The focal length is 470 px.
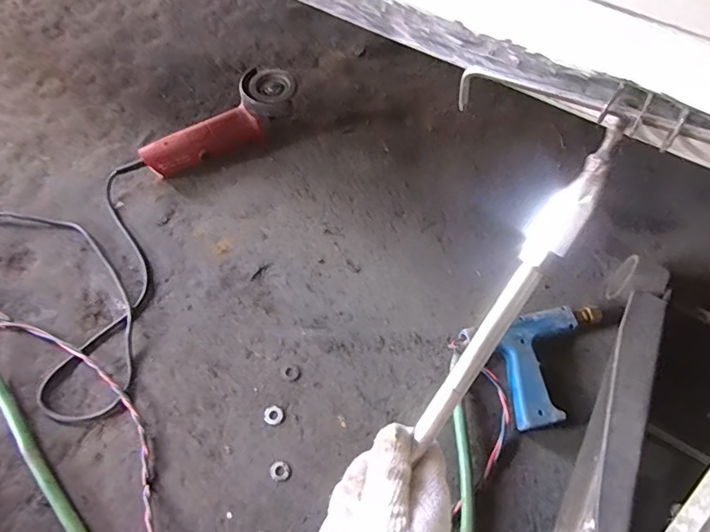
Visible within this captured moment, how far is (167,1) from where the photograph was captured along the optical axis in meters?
0.999

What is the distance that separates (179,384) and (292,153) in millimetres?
427

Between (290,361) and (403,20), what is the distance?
472mm

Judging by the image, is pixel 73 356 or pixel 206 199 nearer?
pixel 73 356

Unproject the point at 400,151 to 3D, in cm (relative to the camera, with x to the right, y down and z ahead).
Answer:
(8.2, -20.8, 85.6)

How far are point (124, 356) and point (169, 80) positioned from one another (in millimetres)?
544

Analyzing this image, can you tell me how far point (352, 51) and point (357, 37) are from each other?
4.7 cm

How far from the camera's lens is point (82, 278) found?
0.710 m

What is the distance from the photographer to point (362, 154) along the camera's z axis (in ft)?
2.784

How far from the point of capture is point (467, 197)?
82.6 cm

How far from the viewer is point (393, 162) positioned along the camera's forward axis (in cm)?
84.4

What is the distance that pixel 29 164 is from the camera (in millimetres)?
804

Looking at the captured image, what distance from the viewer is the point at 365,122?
34.86 inches

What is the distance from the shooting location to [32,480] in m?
0.583

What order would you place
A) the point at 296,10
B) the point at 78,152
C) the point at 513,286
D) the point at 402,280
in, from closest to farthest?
1. the point at 513,286
2. the point at 402,280
3. the point at 78,152
4. the point at 296,10

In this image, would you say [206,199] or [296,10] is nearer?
[206,199]

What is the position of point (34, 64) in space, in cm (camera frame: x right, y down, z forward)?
(-61.6, -38.8, 90.5)

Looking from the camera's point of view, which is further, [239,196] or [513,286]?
[239,196]

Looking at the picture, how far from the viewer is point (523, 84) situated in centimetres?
30.2

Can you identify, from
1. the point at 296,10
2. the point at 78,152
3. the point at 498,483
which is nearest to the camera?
the point at 498,483

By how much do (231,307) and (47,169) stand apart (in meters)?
0.427

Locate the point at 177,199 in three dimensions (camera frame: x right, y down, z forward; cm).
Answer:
(-29.5, -11.0, 78.2)

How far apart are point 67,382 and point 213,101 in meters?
0.550
